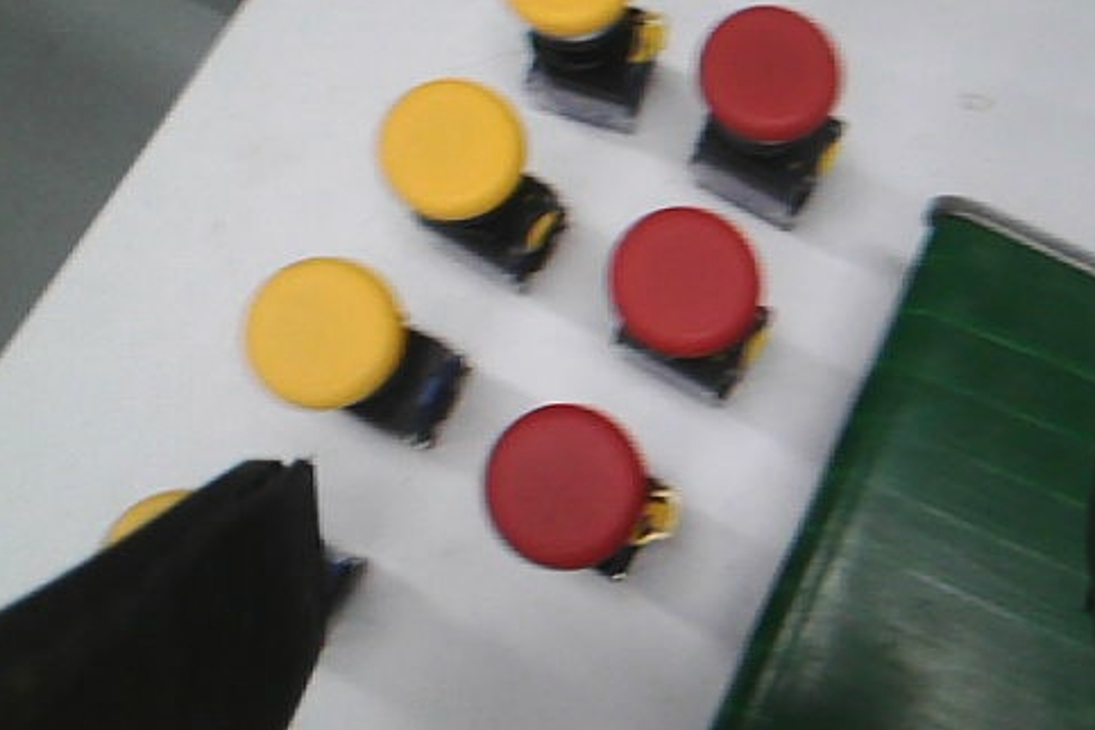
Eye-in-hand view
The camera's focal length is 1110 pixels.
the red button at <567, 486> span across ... 0.037 meters
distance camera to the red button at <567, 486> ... 0.254 meters
